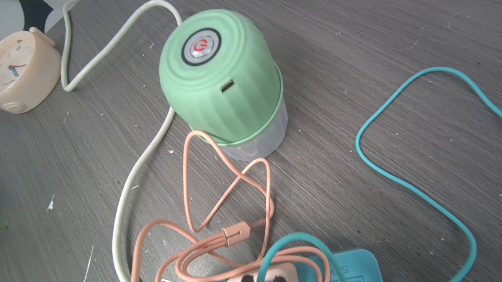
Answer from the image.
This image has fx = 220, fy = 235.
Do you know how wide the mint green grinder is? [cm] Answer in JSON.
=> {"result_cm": 7.6}
